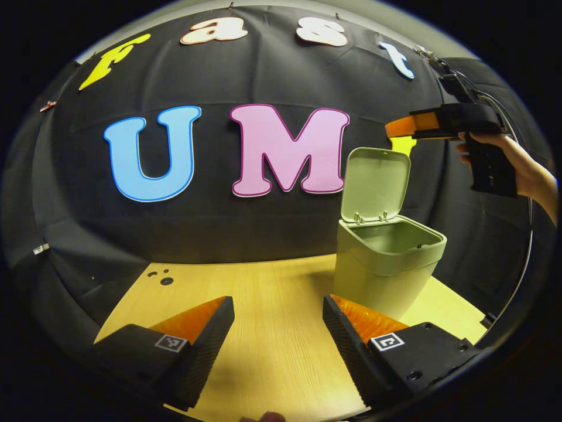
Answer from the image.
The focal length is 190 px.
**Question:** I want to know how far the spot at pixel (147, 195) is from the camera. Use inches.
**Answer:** 17.8

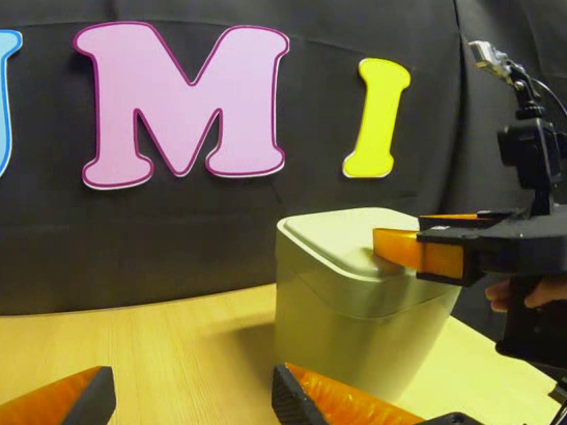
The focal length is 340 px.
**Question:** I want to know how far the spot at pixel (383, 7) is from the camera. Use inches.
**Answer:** 22.8

